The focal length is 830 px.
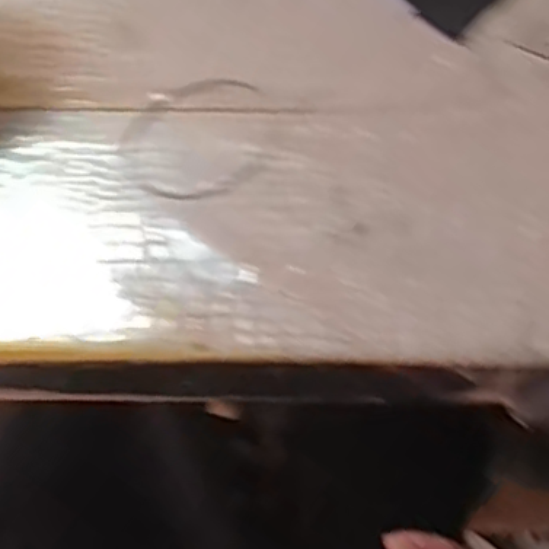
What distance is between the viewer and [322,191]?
1.422 feet

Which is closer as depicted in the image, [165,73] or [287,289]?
[287,289]

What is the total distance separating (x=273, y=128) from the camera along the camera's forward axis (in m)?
0.447

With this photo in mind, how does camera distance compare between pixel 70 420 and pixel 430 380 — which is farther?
pixel 70 420

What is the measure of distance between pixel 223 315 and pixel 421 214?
11.4 centimetres

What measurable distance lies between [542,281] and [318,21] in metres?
0.199

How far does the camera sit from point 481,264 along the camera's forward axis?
0.409 metres

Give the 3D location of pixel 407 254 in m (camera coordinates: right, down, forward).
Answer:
(0.067, -0.010, 0.416)

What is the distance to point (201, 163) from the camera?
0.439m

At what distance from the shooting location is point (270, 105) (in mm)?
455

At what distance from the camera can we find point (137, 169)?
44.0cm

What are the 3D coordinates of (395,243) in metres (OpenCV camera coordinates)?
(0.061, -0.016, 0.418)

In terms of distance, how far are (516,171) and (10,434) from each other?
34.7 cm

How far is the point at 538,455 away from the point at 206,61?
28.18 inches

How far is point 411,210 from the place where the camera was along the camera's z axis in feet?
1.396

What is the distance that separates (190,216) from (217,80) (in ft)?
0.290

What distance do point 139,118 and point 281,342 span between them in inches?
5.95

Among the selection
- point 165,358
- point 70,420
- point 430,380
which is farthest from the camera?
point 70,420

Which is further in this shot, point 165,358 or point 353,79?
point 353,79

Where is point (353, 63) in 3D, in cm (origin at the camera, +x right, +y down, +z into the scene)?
(4.4, -11.9, 46.5)

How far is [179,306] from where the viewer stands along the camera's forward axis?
40.5 centimetres

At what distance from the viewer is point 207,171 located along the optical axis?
0.438 m

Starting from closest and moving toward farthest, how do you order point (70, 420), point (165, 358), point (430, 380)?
point (165, 358) < point (430, 380) < point (70, 420)
